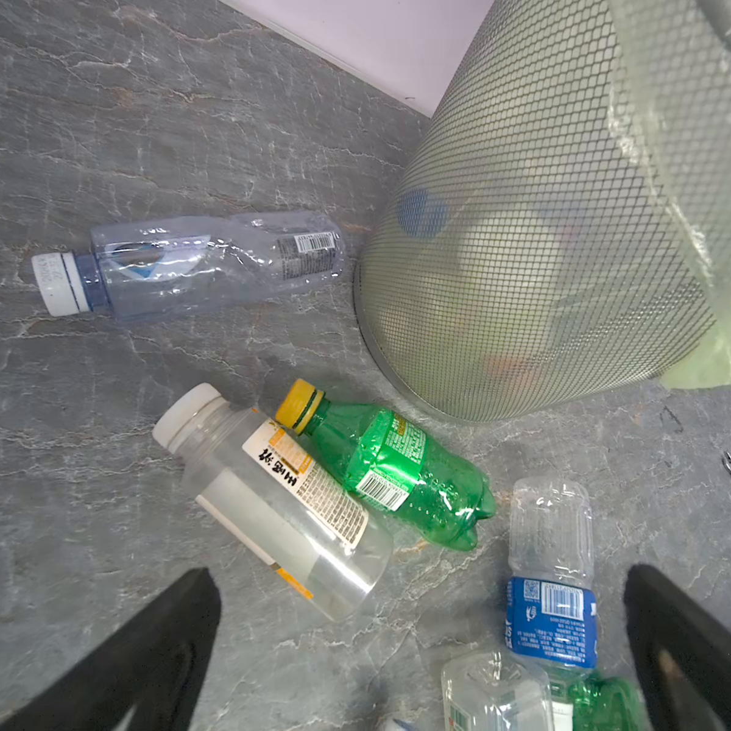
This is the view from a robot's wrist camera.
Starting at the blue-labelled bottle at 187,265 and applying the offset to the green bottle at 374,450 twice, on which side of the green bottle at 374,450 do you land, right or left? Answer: Right
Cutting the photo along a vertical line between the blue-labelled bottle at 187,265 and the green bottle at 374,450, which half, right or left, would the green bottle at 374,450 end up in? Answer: Right
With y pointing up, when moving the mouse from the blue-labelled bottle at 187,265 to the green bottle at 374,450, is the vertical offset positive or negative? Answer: Negative
